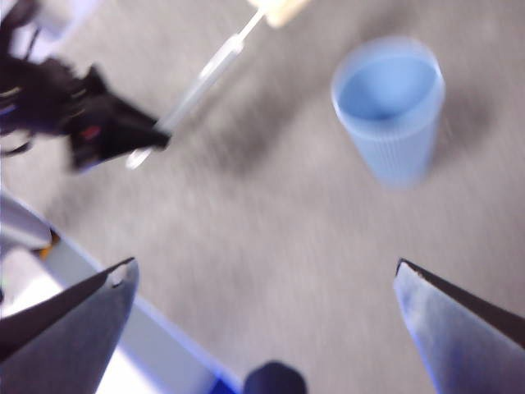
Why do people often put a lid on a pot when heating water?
A lid keeps heat in, so the water boils sooner.
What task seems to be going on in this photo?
Robot handling a thin stick-like object
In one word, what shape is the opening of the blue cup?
Round
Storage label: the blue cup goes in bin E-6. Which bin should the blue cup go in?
The blue cup should go in bin E-6.
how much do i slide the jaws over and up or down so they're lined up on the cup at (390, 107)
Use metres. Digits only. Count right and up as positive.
[+0.108, +0.027]
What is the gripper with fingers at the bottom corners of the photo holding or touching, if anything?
It does not appear to be holding or touching anything.
